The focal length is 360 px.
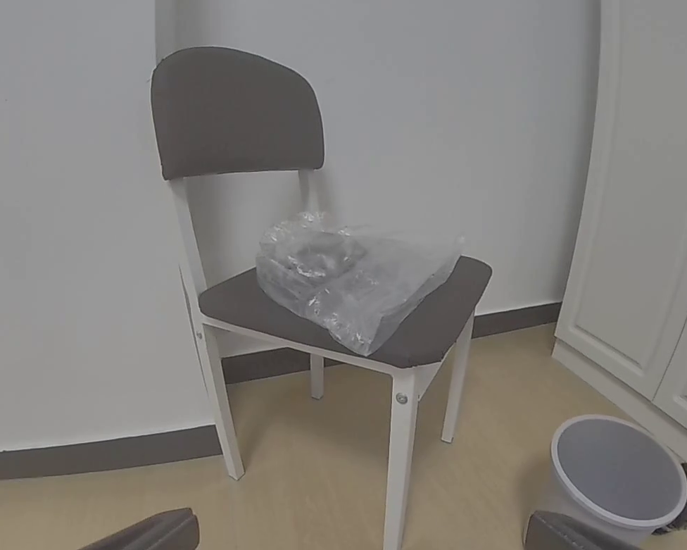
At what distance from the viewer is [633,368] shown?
2.609 ft

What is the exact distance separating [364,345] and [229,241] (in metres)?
0.65

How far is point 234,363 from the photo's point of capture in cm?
100.8

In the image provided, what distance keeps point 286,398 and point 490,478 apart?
57.0 cm

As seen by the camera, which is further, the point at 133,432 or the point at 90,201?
the point at 133,432

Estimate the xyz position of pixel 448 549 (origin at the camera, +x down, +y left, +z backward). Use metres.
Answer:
(0.483, -0.187, -0.516)

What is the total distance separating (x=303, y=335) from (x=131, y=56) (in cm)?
51.8

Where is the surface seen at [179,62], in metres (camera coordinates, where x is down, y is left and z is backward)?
(-0.307, 0.230, -0.465)

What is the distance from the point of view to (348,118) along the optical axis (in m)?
0.90

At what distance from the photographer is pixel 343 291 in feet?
1.36

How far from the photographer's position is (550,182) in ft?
3.73

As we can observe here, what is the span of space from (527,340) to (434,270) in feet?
3.22

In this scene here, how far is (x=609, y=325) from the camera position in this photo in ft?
2.89

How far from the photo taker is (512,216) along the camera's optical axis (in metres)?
1.14

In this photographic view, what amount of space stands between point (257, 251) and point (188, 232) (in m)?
0.40

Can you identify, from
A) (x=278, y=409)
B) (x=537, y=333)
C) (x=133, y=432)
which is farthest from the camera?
(x=537, y=333)

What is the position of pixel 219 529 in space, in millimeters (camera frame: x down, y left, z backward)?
(474, 243, -566)

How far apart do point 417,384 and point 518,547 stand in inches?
17.59

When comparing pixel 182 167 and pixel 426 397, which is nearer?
pixel 182 167

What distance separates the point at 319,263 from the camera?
1.727 ft

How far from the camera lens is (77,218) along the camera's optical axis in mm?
543

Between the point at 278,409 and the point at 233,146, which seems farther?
the point at 278,409

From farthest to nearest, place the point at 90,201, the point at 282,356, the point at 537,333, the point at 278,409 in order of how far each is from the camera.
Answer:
the point at 537,333 > the point at 282,356 > the point at 278,409 > the point at 90,201
